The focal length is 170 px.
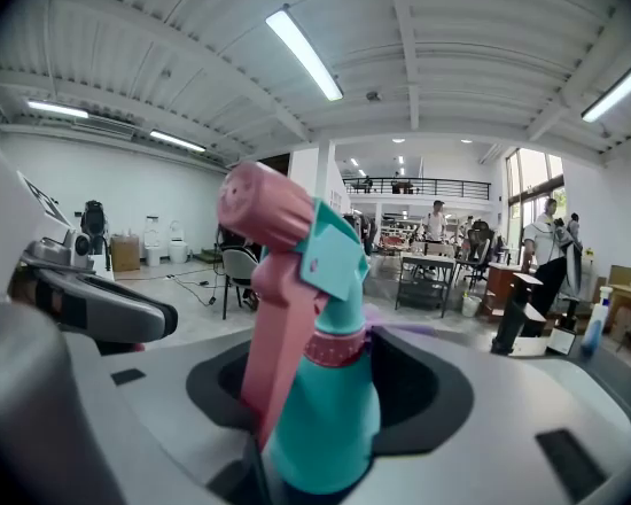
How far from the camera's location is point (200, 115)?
2209 millimetres

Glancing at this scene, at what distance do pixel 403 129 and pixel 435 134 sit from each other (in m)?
0.499

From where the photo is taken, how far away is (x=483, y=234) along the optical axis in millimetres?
2055

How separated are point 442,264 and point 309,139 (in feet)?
9.820

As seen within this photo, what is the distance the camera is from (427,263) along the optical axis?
6.608 ft

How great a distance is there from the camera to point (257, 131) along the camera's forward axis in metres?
2.868

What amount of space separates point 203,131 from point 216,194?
1902 millimetres

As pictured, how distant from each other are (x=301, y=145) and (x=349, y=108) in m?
1.178

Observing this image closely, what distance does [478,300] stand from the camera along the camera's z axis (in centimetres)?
172.4

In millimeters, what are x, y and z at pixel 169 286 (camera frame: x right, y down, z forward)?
(-2251, 544, 2242)

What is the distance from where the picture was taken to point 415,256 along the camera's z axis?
2112 millimetres

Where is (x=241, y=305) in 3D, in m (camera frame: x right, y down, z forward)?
(-0.914, 0.663, 2.037)

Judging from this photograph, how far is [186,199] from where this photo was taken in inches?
147.94

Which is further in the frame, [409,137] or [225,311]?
[409,137]

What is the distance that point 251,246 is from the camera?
4.993ft

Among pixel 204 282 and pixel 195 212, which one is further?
pixel 195 212

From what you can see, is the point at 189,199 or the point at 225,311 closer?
the point at 225,311

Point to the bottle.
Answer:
[321, 408]
